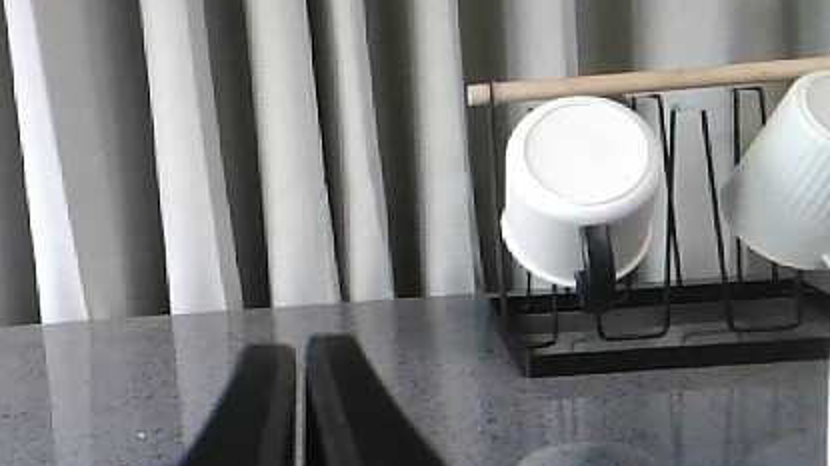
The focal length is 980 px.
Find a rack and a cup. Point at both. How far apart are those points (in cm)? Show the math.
Rack: at (761, 313), depth ~ 66.6 cm
Cup: at (783, 193), depth ~ 58.7 cm
Offset in the image plane ~ 8.6 cm
Depth offset = 66.6 - 58.7 = 7.9 cm
Straight-line distance = sqrt(offset in the image plane**2 + depth offset**2) = sqrt(8.6**2 + 7.9**2) = 11.7 cm
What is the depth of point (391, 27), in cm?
79.9
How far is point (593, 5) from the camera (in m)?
0.793
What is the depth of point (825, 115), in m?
0.564
